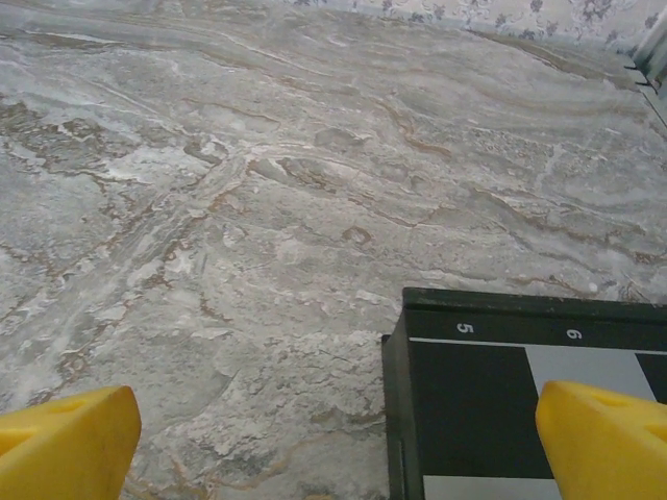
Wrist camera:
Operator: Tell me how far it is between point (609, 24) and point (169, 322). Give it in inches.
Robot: 19.0
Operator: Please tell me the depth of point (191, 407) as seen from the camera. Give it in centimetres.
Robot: 15.3
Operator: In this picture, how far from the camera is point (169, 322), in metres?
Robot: 0.173
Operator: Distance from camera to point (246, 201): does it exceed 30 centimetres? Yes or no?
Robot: no
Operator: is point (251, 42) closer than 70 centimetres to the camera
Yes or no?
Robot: yes
